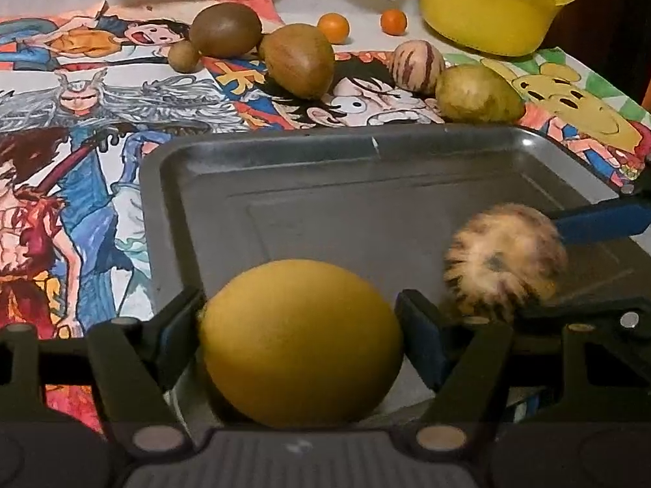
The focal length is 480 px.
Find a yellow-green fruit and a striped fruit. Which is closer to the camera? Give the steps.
Yellow-green fruit: at (300, 342), depth ≈ 12.5 cm
Striped fruit: at (416, 64), depth ≈ 40.8 cm
Comparison: 12.5 < 40.8
Closer: yellow-green fruit
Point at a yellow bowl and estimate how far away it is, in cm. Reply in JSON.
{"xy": [495, 19], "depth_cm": 52.4}
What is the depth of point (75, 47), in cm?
41.6
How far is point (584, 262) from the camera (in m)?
0.252
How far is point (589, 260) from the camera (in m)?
0.256
